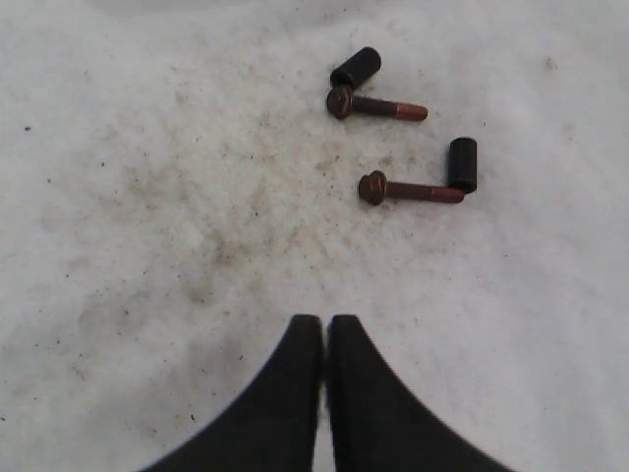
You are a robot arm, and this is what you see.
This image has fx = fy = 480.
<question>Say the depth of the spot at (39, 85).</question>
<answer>23.6 cm</answer>
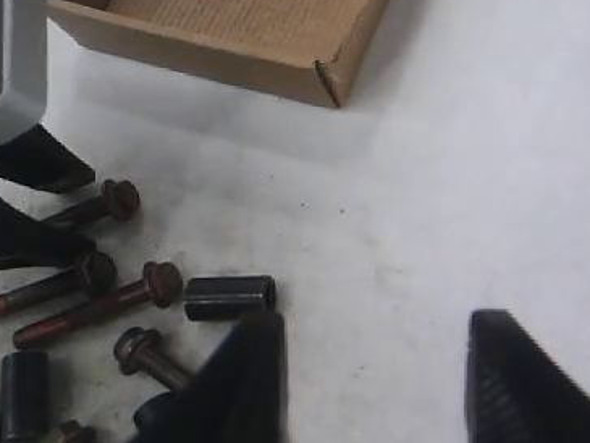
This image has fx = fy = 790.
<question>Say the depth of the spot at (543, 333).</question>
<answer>30.0 cm</answer>
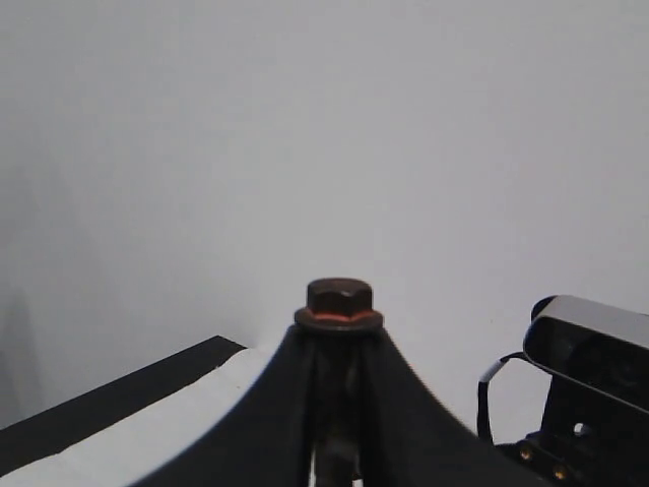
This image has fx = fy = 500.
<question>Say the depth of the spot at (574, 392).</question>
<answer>19.2 cm</answer>
